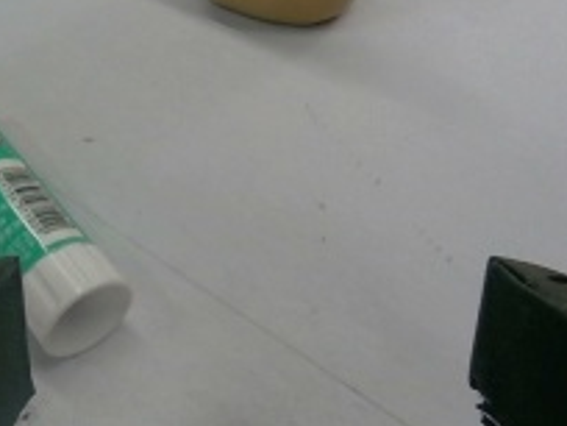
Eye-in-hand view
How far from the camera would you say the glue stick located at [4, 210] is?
14.0 cm, roughly.
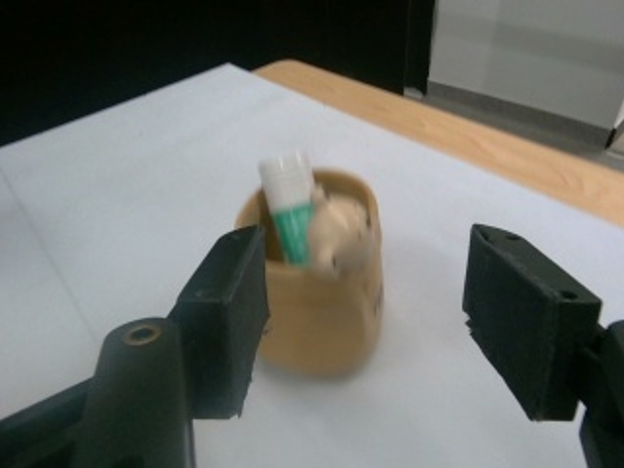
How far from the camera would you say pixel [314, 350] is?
20.0 cm, roughly.
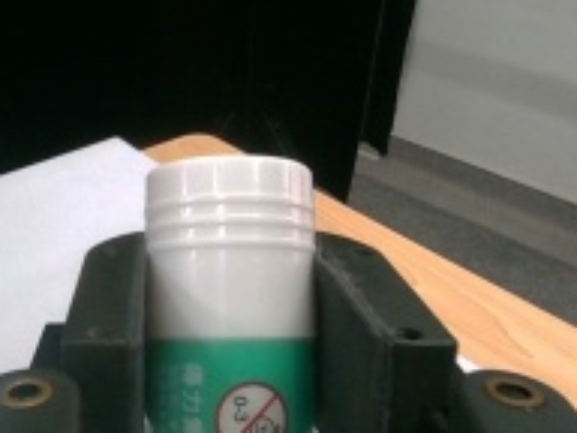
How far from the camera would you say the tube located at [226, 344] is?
8.9 cm, roughly.
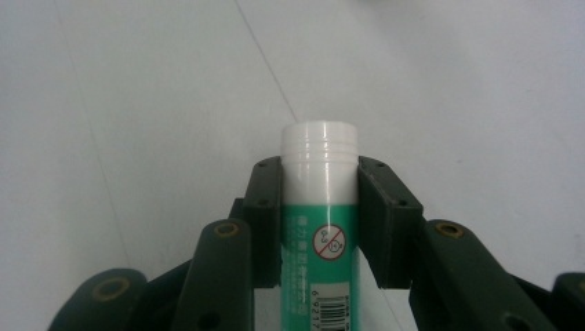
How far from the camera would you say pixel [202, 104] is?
14.3 cm, roughly.
